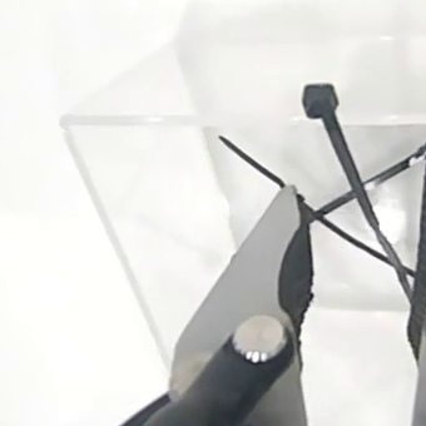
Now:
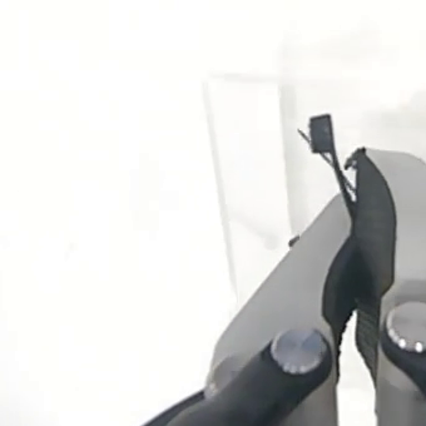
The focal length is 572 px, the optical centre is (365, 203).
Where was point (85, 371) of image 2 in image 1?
[44, 378]
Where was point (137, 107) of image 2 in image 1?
[22, 107]
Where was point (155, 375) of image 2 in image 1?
[119, 378]
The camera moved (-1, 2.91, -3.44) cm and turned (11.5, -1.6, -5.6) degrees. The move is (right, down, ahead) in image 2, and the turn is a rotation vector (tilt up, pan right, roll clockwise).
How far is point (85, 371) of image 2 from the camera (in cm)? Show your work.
Same point in image 1: (44, 378)
Lens distortion: too large to triangulate
Estimated depth: about 25.2 cm
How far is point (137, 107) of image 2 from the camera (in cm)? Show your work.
Same point in image 1: (22, 107)
Lens distortion: too large to triangulate
Estimated depth: about 19.3 cm
